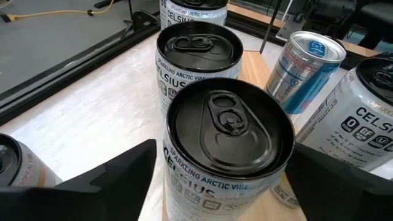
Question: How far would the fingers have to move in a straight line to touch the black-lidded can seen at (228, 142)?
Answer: 31 millimetres

